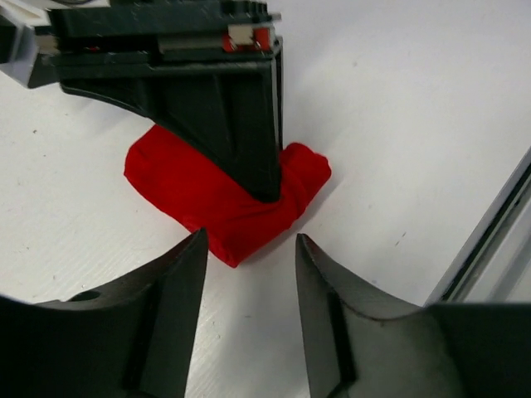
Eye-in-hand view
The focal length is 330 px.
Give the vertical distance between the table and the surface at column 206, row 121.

2.6 in.

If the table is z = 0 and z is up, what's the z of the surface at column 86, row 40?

3.9 in.

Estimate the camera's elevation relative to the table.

8.1 in.

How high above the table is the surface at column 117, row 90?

3.2 in.

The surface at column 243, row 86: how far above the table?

3.3 in.

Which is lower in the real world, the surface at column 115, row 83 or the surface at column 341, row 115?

The surface at column 341, row 115.

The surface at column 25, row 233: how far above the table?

0.0 in.

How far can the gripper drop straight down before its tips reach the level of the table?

2.3 in.

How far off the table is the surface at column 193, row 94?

3.1 in.

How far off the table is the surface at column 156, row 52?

3.8 in.

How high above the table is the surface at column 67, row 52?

3.8 in.

